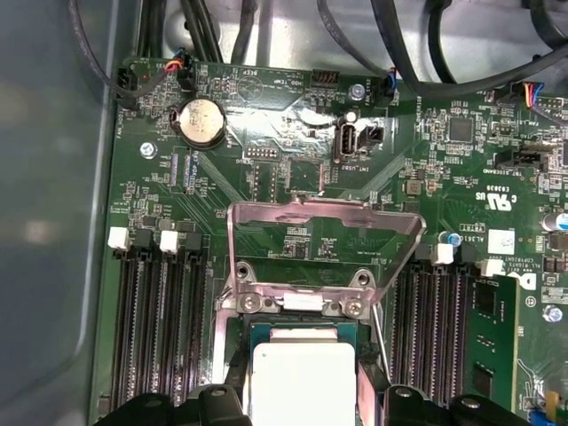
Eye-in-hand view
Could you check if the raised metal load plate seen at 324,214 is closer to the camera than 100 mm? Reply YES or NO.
NO

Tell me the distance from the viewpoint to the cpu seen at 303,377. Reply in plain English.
146 mm, roughly.

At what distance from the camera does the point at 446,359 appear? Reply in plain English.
161 mm or so.

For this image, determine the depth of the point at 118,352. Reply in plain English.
Somewhere near 155 mm.

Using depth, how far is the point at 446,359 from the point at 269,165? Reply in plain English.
roughly 122 mm

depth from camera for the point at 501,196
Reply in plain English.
About 170 mm.

